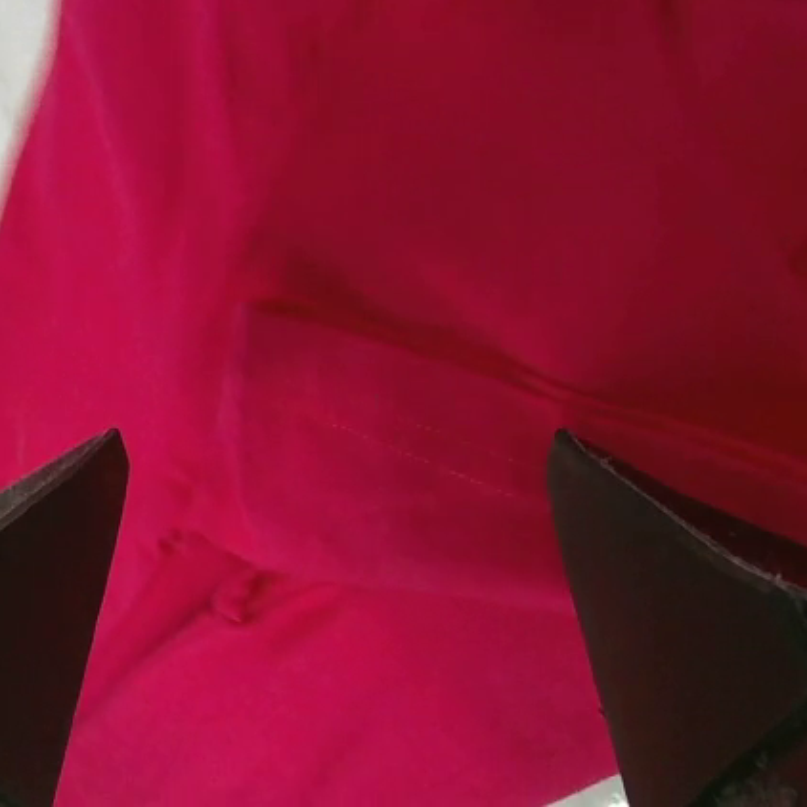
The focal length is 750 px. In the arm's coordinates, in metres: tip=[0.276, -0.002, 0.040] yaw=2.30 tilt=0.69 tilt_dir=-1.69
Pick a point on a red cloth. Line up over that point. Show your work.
Red cloth: pixel (406, 184)
Spot straight below the gripper: (388, 406)
Error right in the picture ≈ 0.002 m
Error up in the picture ≈ 0.049 m
Picture right, in the arm's axes = (cos(yaw), sin(yaw)) = (cos(2.30), sin(2.30)) = (-0.666, 0.746)
Picture up, in the arm's axes = (-sin(yaw), cos(yaw)) = (-0.746, -0.666)
Move = error right · picture right + error up · picture up = 0.002 · (-0.666, 0.746) + 0.049 · (-0.746, -0.666) = (-0.038, -0.031) m
Target = tip + move = (0.276, -0.002) + (-0.038, -0.031) = (0.238, -0.033) m
Length of the move = √((-0.038)² + (-0.031)²) = 0.049 m
Lined up already (within 0.02 m)? 0.049 ≥ 0.02, so no
